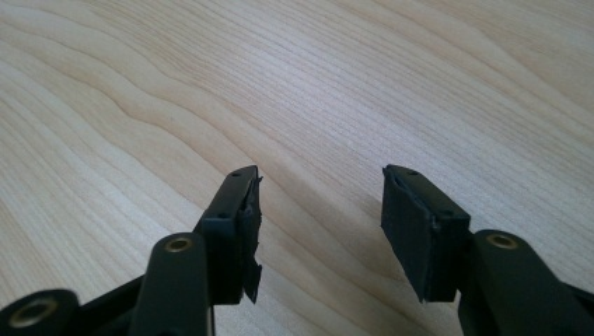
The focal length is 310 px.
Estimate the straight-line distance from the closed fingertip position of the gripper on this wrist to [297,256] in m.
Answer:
0.030

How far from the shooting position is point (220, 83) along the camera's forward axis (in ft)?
0.491

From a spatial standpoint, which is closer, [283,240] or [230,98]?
[283,240]

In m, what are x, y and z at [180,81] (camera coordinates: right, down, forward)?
(-0.059, -0.043, 0.153)

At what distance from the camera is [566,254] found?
0.108 meters

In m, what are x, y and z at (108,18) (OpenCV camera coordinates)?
(-0.109, -0.086, 0.175)

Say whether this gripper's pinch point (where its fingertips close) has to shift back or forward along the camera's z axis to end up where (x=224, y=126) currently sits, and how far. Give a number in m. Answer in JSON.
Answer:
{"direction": "forward", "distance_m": 0.029}

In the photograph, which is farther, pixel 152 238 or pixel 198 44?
pixel 198 44

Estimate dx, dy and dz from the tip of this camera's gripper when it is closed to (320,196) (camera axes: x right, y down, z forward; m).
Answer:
(0.001, 0.005, 0.013)

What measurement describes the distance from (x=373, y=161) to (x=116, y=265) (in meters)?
0.116

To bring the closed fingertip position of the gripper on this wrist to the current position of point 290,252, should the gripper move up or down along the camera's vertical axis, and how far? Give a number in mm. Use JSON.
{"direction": "down", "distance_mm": 27}

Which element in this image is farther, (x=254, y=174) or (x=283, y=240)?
(x=283, y=240)

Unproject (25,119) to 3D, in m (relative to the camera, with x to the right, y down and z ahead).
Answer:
(-0.142, -0.025, 0.159)

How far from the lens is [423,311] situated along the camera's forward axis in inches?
4.25

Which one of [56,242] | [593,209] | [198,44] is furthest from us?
[198,44]

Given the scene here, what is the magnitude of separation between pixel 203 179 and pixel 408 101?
0.097 m

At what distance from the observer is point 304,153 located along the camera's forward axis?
0.132 meters

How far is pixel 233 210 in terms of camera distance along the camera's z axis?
0.069 meters

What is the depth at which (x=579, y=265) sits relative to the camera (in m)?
0.106

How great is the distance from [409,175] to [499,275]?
3.6 centimetres

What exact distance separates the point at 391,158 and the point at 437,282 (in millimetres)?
64

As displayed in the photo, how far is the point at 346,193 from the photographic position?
125 millimetres

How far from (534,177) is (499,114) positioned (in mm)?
29

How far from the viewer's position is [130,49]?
165mm

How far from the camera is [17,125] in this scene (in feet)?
0.520

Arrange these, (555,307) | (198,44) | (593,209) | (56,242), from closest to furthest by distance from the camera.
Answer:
1. (555,307)
2. (593,209)
3. (56,242)
4. (198,44)

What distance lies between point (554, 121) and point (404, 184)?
0.290 ft
